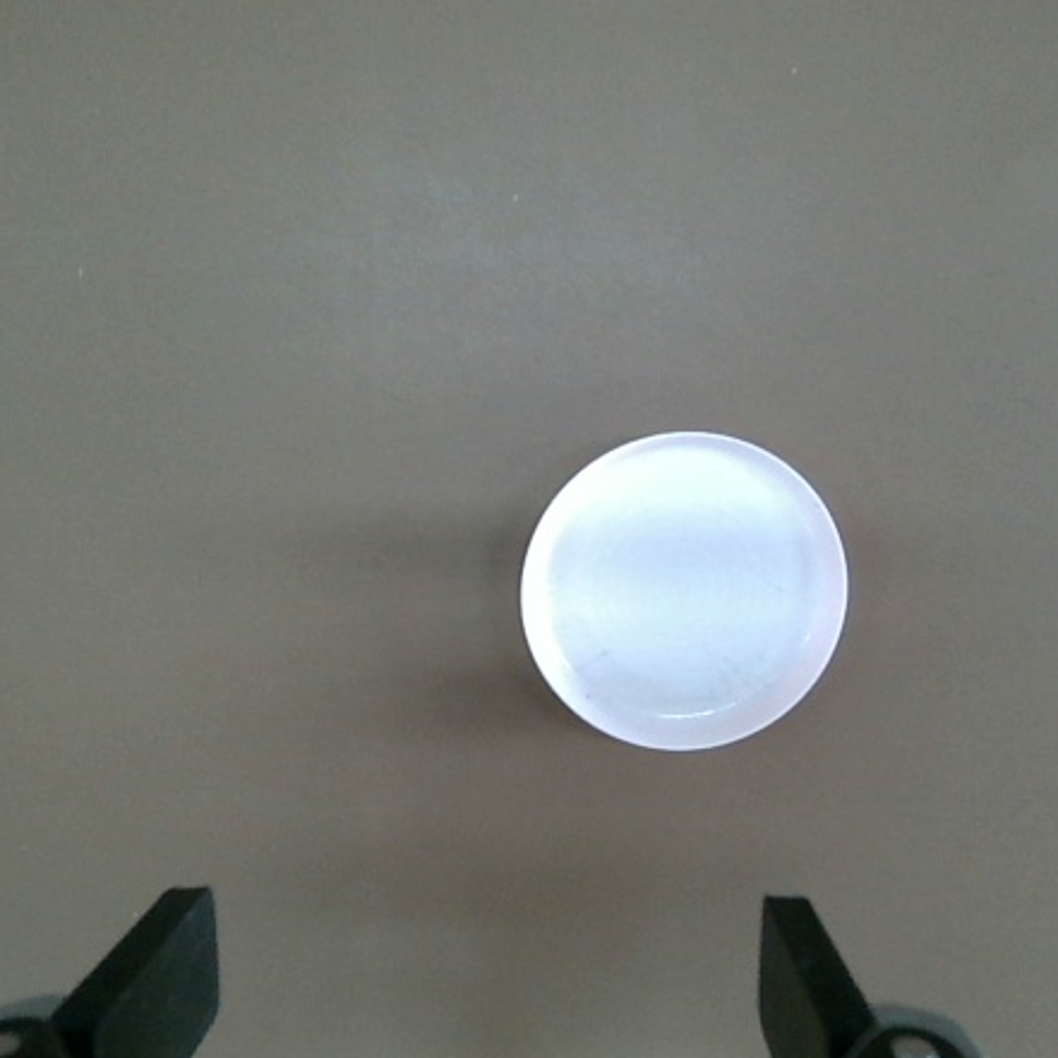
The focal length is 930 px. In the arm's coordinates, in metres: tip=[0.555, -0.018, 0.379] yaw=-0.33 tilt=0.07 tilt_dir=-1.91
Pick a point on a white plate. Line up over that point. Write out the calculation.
White plate: at (682, 586)
Spot straight below the gripper: (532, 568)
Offset right in the picture ≈ 0.086 m
Offset up in the picture ≈ -0.014 m
Picture right, in the arm's axes = (cos(yaw), sin(yaw)) = (cos(-0.33), sin(-0.33)) = (0.946, -0.324)
Picture up, in the arm's axes = (-sin(yaw), cos(yaw)) = (0.324, 0.946)
Move = offset right × picture right + offset up × picture up = 0.086 × (0.946, -0.324) + (-0.014) × (0.324, 0.946) = (0.077, -0.041) m
New position = tip + move = (0.555, -0.018) + (0.077, -0.041) = (0.632, -0.059) m
Length of the move = √(0.077² + (-0.041)²) = 0.087 m
Lined up before moving (within 0.02 m)? 0.087 ≥ 0.02, so no
